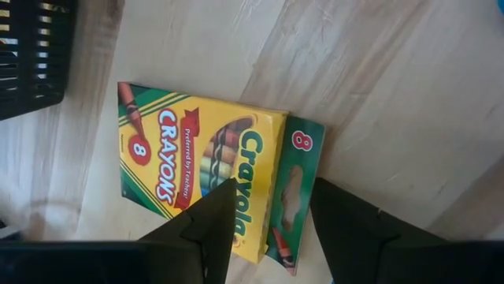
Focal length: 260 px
How far should the end effector advance along its axis to be level with the crayon box at (200, 170)?
Around 1.2 cm
Horizontal and vertical move so the jaws point at the crayon box at (200, 170)?
3.5 cm to the left, 0.3 cm up
